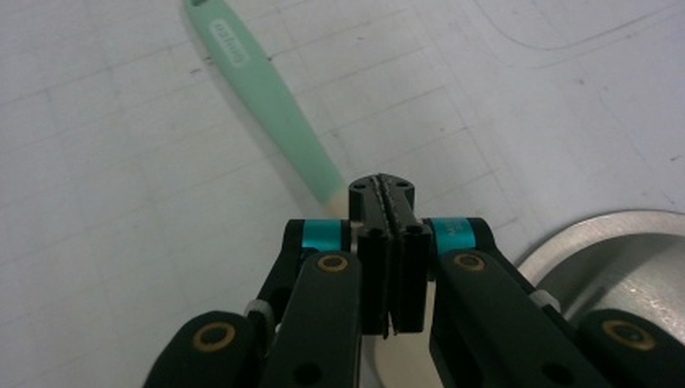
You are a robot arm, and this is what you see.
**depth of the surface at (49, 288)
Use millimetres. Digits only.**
118

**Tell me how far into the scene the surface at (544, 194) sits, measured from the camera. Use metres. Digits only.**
0.134

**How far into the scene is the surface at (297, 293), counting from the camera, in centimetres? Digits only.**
5.9

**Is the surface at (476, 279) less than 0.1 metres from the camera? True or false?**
true

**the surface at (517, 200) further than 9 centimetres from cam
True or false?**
true

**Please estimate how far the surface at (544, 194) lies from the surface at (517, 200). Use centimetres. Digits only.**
1.2

